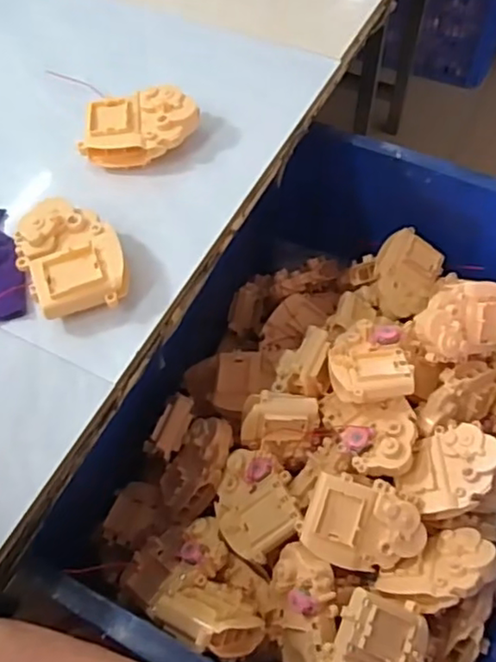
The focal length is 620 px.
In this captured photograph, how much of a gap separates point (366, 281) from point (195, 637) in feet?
1.399

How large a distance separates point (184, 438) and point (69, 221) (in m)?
0.243

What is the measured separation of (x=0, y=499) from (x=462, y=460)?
360 mm

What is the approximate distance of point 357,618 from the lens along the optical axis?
457mm

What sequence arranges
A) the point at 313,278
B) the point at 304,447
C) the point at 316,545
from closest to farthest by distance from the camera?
the point at 316,545, the point at 304,447, the point at 313,278

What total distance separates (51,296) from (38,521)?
15.1 cm

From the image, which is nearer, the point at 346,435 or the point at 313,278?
the point at 346,435

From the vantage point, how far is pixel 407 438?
0.529m

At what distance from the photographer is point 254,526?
530 millimetres

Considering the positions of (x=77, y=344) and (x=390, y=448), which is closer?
(x=77, y=344)

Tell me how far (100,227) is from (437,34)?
1.461m

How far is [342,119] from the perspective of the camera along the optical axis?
1.267 metres

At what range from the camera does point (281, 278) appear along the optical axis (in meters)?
0.718

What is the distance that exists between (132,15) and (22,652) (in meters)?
0.614

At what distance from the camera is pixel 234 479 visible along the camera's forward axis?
22.10 inches

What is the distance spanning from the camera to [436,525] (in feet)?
1.756

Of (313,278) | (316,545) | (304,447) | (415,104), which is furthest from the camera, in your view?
(415,104)

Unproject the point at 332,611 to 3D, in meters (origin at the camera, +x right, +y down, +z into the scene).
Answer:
(0.066, 0.218, 0.478)

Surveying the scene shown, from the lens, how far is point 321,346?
0.580 meters

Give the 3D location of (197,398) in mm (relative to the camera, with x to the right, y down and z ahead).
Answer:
(-53, 73, 661)

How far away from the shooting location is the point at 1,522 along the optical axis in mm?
378

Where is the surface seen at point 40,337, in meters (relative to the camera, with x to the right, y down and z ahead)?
(-0.150, 0.006, 0.447)

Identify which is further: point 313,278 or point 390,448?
point 313,278
